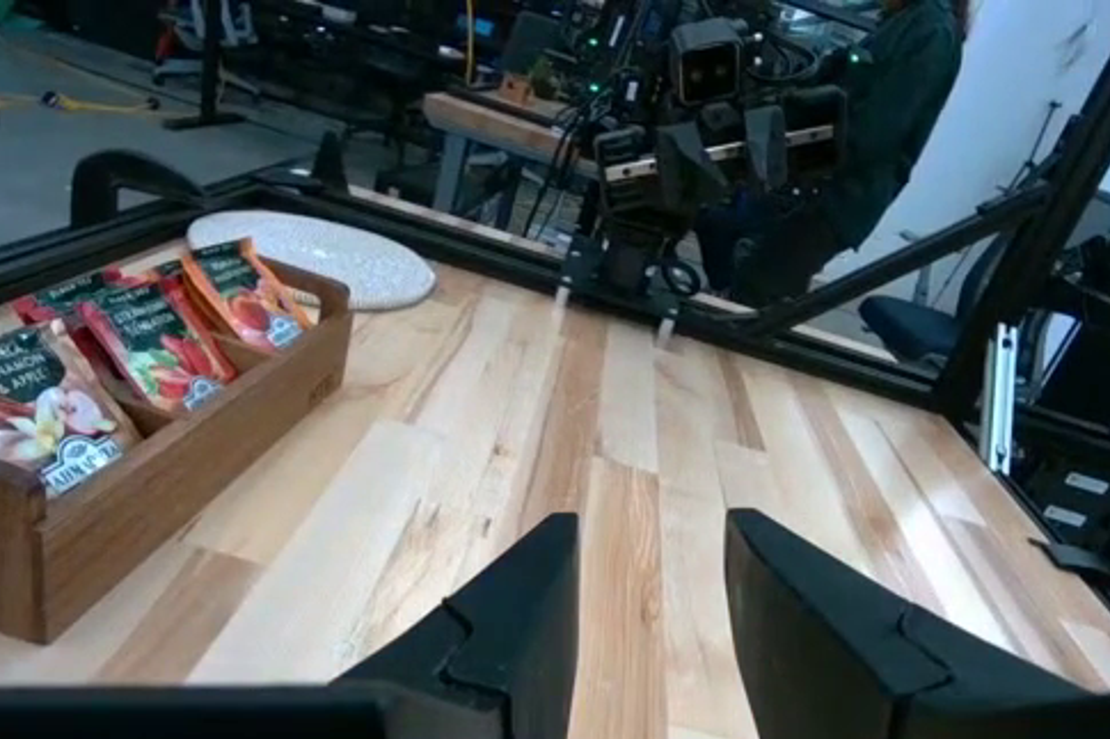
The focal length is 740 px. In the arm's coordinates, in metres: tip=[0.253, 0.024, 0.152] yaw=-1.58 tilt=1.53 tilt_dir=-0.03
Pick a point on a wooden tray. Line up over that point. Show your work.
Wooden tray: at (14, 570)
Where the gripper would land: below the image
Offset right in the image: about -0.165 m
Offset up in the image: about 0.105 m
Image right, in the arm's axes = (cos(yaw), sin(yaw)) = (cos(-1.58), sin(-1.58)) = (-0.009, -1.000)
Image up, in the arm's axes = (-sin(yaw), cos(yaw)) = (1.000, -0.009)
Move = offset right * image right + offset up * image up = -0.165 * (-0.009, -1.000) + 0.105 * (1.000, -0.009) = (0.106, 0.164) m
New position = tip + move = (0.253, 0.024) + (0.106, 0.164) = (0.359, 0.188) m
Distance to move = sqrt(0.106^2 + 0.164^2) = 0.195 m
Lined up to begin with (within 0.02 m)? 0.195 >= 0.02, so no
